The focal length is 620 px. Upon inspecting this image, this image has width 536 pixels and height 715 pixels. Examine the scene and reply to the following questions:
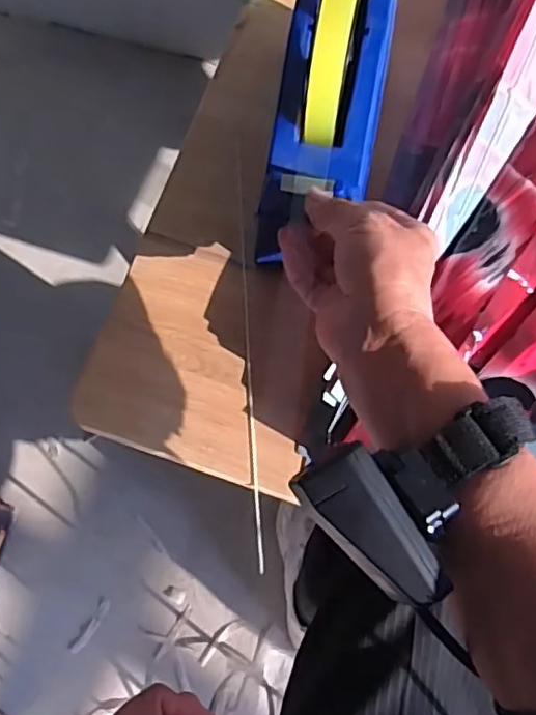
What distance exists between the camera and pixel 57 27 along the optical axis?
1215 mm

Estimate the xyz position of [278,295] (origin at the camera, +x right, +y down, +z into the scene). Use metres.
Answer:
(0.006, -0.042, 0.454)

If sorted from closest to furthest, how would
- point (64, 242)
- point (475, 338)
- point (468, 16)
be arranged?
1. point (475, 338)
2. point (468, 16)
3. point (64, 242)

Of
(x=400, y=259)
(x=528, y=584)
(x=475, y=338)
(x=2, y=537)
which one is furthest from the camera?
(x=2, y=537)

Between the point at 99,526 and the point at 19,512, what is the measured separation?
4.85 inches

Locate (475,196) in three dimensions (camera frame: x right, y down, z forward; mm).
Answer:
(140, -107, 439)

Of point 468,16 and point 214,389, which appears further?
point 468,16

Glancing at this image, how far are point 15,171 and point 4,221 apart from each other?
96 millimetres

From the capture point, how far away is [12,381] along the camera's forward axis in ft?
3.23

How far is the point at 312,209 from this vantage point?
0.35 metres

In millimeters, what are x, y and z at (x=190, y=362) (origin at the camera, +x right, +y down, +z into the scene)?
(-58, 6, 446)

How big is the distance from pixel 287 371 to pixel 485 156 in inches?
7.80

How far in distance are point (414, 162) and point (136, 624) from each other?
72.1 centimetres

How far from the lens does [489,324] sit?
42.8cm

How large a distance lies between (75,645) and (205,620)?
0.19m

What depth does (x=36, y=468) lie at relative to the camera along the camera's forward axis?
92.6 cm

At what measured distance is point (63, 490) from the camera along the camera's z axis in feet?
3.01

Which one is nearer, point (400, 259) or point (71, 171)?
point (400, 259)

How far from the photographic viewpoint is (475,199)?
43.9cm

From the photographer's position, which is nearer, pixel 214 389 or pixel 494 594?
pixel 494 594

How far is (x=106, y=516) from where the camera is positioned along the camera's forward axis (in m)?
0.91

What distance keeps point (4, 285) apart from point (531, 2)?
85.6 centimetres

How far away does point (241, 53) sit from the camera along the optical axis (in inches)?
20.66
